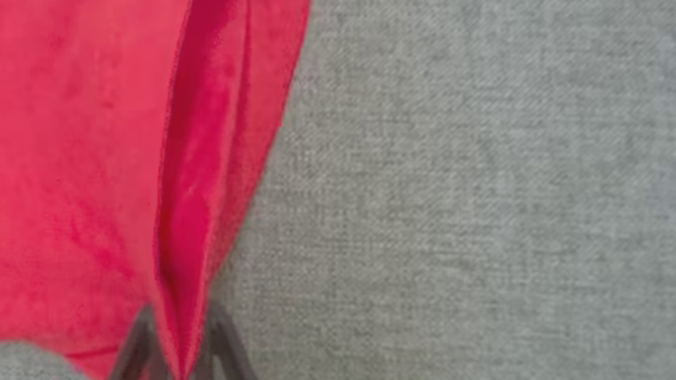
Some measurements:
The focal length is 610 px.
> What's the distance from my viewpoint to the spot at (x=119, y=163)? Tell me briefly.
It's about 4.1 inches away.
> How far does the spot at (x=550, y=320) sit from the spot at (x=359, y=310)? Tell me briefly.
The distance is about 1.2 inches.
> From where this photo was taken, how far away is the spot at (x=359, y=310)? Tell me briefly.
About 4.2 inches.
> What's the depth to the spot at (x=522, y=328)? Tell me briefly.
Roughly 4.2 inches from the viewpoint.
